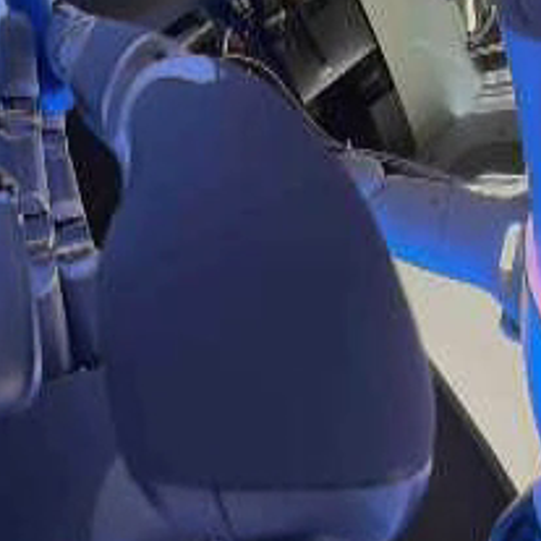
<question>Which is farther out, the spot at pixel 398,24 or the spot at pixel 335,30? Format: JSON</question>
<answer>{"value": "spot at pixel 398,24"}</answer>
<question>Which is farther out, the spot at pixel 393,69 or the spot at pixel 403,246? Format: JSON</question>
<answer>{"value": "spot at pixel 393,69"}</answer>
<question>From the viewpoint of this shot, is the spot at pixel 390,176 under 4ft away? Format: JSON</question>
<answer>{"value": true}</answer>
<question>Let me check the distance from the spot at pixel 390,176 to the spot at pixel 398,24. Give it in feet. Format: JSON</question>
<answer>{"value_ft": 8.3}</answer>
<question>Find the real distance, not the image one, between the spot at pixel 335,30 and the spot at pixel 393,69. Give it in feet. Format: JSON</question>
<answer>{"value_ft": 5.3}</answer>
